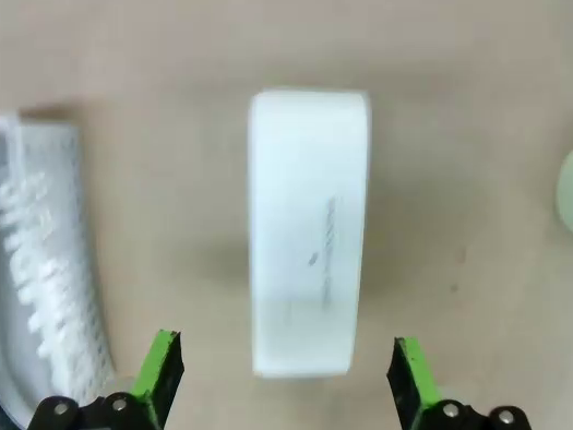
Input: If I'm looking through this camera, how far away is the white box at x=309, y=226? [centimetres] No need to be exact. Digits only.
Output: 17
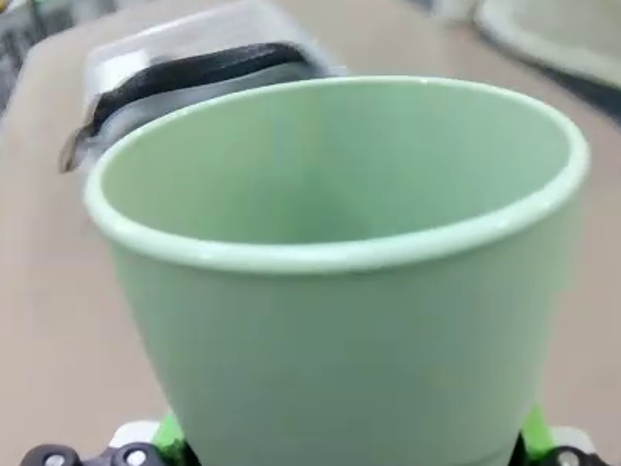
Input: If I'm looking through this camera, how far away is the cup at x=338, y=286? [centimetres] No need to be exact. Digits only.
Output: 6
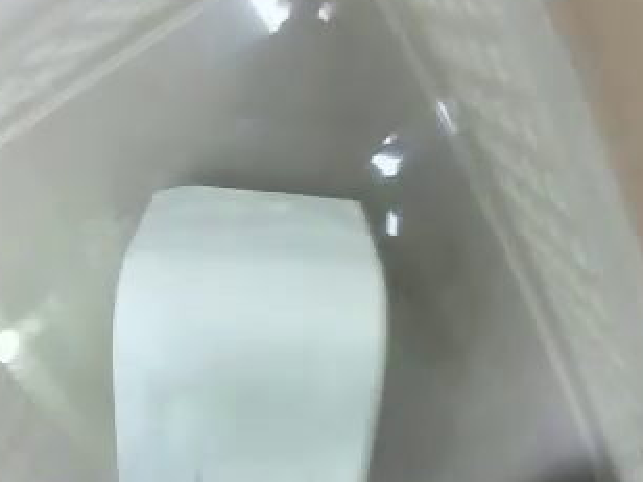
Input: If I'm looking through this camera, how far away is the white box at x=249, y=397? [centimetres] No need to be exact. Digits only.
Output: 13
